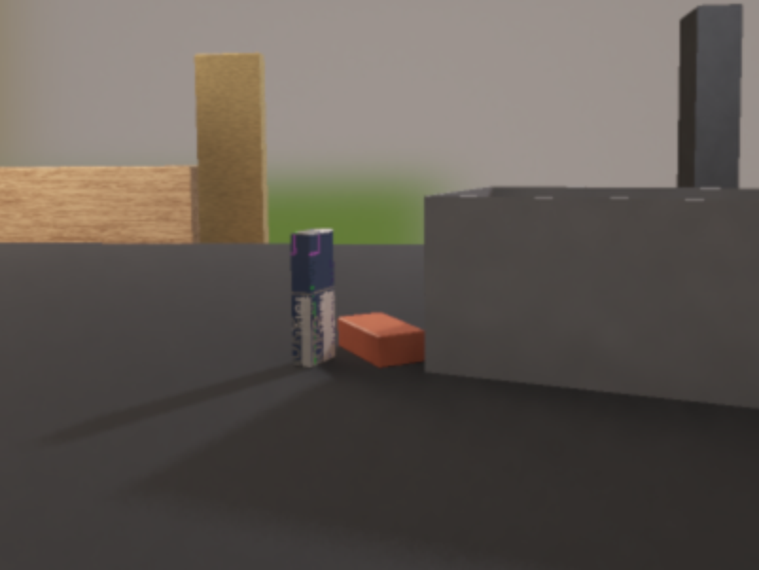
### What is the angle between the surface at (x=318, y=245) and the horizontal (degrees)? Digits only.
90

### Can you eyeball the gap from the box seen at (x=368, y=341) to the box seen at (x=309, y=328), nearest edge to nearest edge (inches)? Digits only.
0.5

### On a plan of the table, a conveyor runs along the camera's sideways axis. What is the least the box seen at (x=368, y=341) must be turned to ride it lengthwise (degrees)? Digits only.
64

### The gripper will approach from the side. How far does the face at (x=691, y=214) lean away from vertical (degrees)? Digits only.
0

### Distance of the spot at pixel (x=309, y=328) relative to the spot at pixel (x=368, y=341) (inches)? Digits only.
1.4

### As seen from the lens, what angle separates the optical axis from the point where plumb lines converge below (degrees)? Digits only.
81

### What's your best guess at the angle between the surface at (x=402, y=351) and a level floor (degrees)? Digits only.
90

